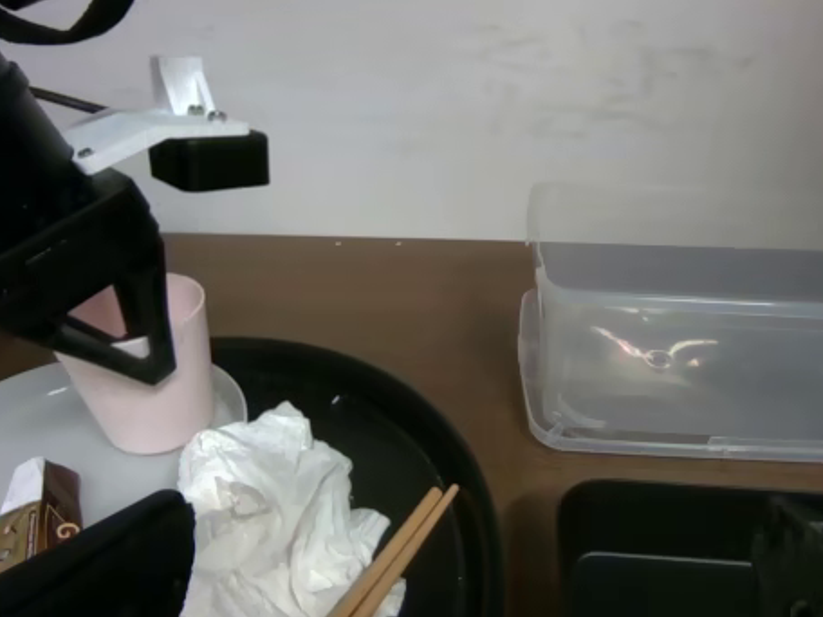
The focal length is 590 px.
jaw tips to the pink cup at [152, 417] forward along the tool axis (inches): 7
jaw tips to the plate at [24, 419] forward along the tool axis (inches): 9
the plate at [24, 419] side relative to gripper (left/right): left
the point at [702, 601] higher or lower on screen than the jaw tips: lower
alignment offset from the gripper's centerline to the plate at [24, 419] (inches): 11 left, 5 down
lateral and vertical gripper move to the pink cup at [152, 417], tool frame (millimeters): 173 left, 114 down
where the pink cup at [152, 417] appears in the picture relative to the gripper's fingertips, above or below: above
